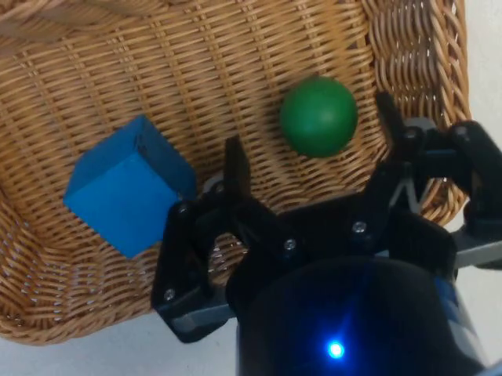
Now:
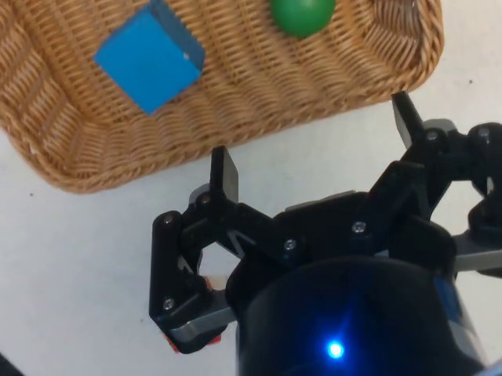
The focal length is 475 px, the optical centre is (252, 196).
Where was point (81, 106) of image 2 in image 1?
[40, 231]
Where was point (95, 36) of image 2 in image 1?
[60, 156]
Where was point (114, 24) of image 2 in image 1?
[85, 144]
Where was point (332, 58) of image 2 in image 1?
[338, 180]
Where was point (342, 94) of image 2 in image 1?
hidden
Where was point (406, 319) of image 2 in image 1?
on the gripper
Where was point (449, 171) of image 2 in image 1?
moved
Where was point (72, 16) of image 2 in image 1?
[32, 135]
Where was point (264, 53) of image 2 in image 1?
[262, 174]
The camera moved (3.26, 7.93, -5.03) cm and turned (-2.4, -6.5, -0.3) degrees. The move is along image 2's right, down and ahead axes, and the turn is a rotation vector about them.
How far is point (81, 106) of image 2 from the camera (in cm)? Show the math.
Match in image 1: (40, 231)
Lens distortion: small
Corrected for the turn = (40, 231) rotated by (2.4, 6.5, 0.3) degrees = (102, 209)
Disparity in y = 209 - 106 = 103 px
Pixels from centre = 209 - 196 = 13 px
Depth = (focal length * move down - pixels from centre * move ahead) / disparity = (475 * 7.93 - 13 * (-5.03)) / 103 = (3766.75 - (-65.39)) / 103 = 3832.14 / 103 = 37.2 cm
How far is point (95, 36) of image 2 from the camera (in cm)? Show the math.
Match in image 1: (60, 156)
Lens distortion: small
Corrected for the turn = (60, 156) rotated by (2.4, 6.5, 0.3) degrees = (120, 137)
Disparity in y = 137 - 36 = 101 px
Pixels from centre = 137 - 196 = -59 px
Depth = (focal length * move down - pixels from centre * move ahead) / disparity = (475 * 7.93 - (-59) * (-5.03)) / 101 = (3766.75 - 296.77) / 101 = 3469.98 / 101 = 34.4 cm
